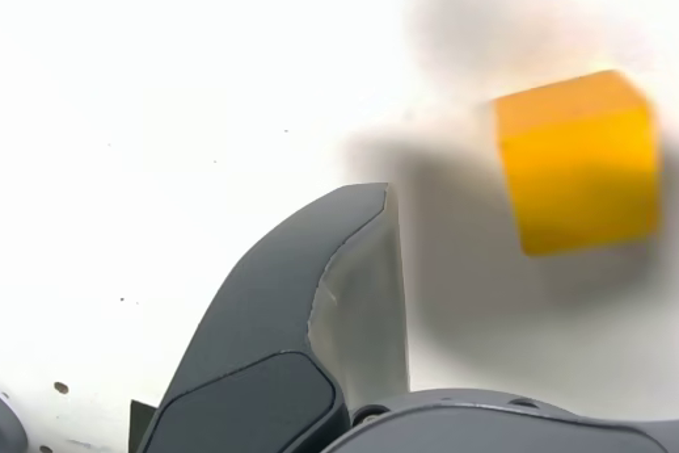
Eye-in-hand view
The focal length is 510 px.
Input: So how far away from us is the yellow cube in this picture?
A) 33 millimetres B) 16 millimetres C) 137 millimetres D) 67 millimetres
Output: C) 137 millimetres
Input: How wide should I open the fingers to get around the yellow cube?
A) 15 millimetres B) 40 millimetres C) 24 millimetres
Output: B) 40 millimetres
